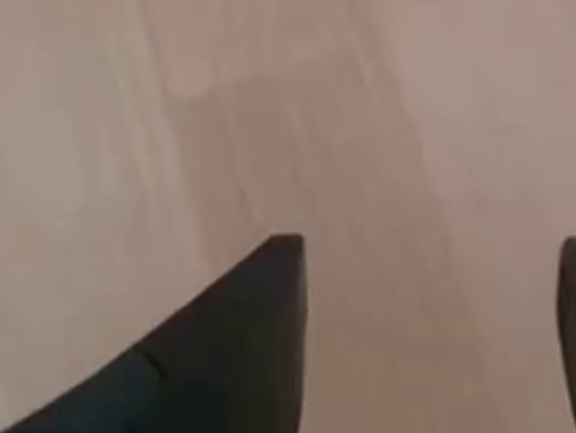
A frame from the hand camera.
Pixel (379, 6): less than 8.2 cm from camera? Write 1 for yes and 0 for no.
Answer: 0
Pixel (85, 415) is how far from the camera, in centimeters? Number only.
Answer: 6.5
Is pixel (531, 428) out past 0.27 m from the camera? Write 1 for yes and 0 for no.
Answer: 0
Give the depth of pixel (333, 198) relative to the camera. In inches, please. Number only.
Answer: 7.2
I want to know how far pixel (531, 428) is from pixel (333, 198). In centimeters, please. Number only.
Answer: 6.1
